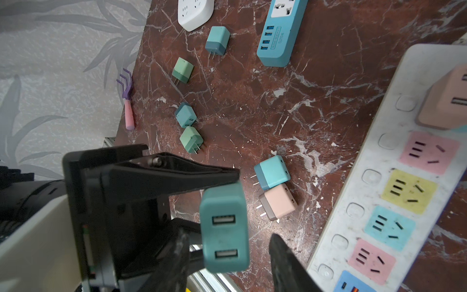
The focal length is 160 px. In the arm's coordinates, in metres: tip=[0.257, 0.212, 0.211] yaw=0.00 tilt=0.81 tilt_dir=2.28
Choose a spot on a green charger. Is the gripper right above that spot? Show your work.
Green charger: at (191, 139)
Spot straight below the gripper: (225, 241)
Error right in the picture ≈ -0.211 m
Error up in the picture ≈ 0.097 m
Picture right, in the arm's axes = (cos(yaw), sin(yaw)) = (cos(0.00), sin(0.00)) = (1.000, 0.000)
Picture up, in the arm's axes = (-sin(yaw), cos(yaw)) = (0.000, 1.000)
Move = error right × picture right + error up × picture up = -0.211 × (1.000, 0.000) + 0.097 × (0.000, 1.000) = (-0.211, 0.097) m
Goal = tip + move = (0.257, 0.212) + (-0.211, 0.097) = (0.046, 0.309) m
Distance to move = √((-0.211)² + 0.097²) = 0.232 m
Lined up (within 0.02 m)? 0.232 ≥ 0.02, so no
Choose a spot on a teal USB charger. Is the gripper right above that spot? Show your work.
Teal USB charger: at (224, 228)
Spot straight below the gripper: (225, 241)
Error right in the picture ≈ 0.004 m
Error up in the picture ≈ 0.009 m
Picture right, in the arm's axes = (cos(yaw), sin(yaw)) = (cos(0.00), sin(0.00)) = (1.000, 0.000)
Picture up, in the arm's axes = (-sin(yaw), cos(yaw)) = (0.000, 1.000)
Move = error right × picture right + error up × picture up = 0.004 × (1.000, 0.000) + 0.009 × (0.000, 1.000) = (0.004, 0.009) m
Goal = tip + move = (0.257, 0.212) + (0.004, 0.009) = (0.261, 0.221) m
Distance to move = √(0.004² + 0.009²) = 0.010 m
Lined up (within 0.02 m)? 0.010 < 0.02, so yes
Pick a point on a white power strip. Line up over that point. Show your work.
White power strip: at (373, 159)
Spot straight below the gripper: (225, 241)
Error right in the picture ≈ 0.091 m
Error up in the picture ≈ 0.047 m
Picture right, in the arm's axes = (cos(yaw), sin(yaw)) = (cos(0.00), sin(0.00)) = (1.000, 0.000)
Picture up, in the arm's axes = (-sin(yaw), cos(yaw)) = (0.000, 1.000)
Move = error right × picture right + error up × picture up = 0.091 × (1.000, 0.000) + 0.047 × (0.000, 1.000) = (0.091, 0.047) m
Goal = tip + move = (0.257, 0.212) + (0.091, 0.047) = (0.348, 0.259) m
Distance to move = √(0.091² + 0.047²) = 0.102 m
Already lined up (within 0.02 m)? 0.102 ≥ 0.02, so no
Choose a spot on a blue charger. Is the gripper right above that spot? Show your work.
Blue charger: at (271, 172)
Spot straight below the gripper: (225, 241)
Error right in the picture ≈ -0.033 m (measured parallel to the ground, though from here the point appears right of the landing spot)
Error up in the picture ≈ 0.032 m
Picture right, in the arm's axes = (cos(yaw), sin(yaw)) = (cos(0.00), sin(0.00)) = (1.000, 0.000)
Picture up, in the arm's axes = (-sin(yaw), cos(yaw)) = (0.000, 1.000)
Move = error right × picture right + error up × picture up = -0.033 × (1.000, 0.000) + 0.032 × (0.000, 1.000) = (-0.033, 0.032) m
Goal = tip + move = (0.257, 0.212) + (-0.033, 0.032) = (0.224, 0.244) m
Distance to move = √((-0.033)² + 0.032²) = 0.046 m
Lined up (within 0.02 m)? 0.046 ≥ 0.02, so no
